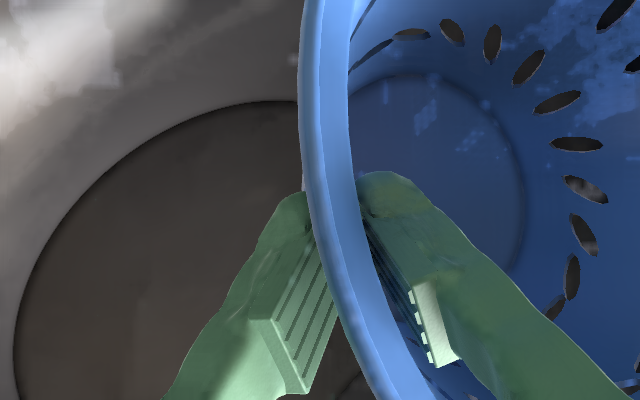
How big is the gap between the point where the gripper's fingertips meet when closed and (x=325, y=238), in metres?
0.04

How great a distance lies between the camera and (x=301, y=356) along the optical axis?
10.5 centimetres

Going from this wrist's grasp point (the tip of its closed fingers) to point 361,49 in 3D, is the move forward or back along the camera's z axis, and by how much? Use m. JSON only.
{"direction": "forward", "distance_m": 0.070}

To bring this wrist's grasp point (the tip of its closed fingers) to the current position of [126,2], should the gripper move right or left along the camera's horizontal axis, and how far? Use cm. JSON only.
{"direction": "left", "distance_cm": 6.8}

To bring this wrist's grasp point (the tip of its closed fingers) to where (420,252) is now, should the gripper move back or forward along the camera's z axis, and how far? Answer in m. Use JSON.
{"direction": "back", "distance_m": 0.035}

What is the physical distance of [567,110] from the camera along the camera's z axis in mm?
254

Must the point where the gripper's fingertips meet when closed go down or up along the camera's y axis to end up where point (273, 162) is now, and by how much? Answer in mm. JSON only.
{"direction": "up", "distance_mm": 35}

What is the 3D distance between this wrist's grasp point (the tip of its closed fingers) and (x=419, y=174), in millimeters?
131

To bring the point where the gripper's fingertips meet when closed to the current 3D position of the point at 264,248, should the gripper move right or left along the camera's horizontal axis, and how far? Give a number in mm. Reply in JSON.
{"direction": "left", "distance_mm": 21}

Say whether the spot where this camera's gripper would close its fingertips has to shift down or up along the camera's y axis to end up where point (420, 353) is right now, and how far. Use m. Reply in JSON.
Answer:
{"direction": "down", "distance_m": 0.051}

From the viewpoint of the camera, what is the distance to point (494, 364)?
7.8cm

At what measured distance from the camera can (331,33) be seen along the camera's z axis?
0.10 m

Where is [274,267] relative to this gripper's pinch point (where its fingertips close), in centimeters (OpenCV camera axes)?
(-1.8, 0.7, -2.4)

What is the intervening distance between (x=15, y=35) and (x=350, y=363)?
0.33 meters

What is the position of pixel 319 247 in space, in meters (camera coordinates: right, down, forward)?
(0.000, 0.008, 0.095)

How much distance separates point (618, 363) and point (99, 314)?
286 millimetres

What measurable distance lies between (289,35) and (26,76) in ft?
0.53

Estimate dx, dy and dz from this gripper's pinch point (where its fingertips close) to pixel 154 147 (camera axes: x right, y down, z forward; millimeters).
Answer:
(-120, -43, 227)

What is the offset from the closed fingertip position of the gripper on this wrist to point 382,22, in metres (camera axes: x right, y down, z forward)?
(0.015, -0.074, 0.065)

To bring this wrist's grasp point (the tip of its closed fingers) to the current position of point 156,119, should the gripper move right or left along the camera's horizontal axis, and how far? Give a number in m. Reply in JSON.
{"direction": "left", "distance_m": 0.107}
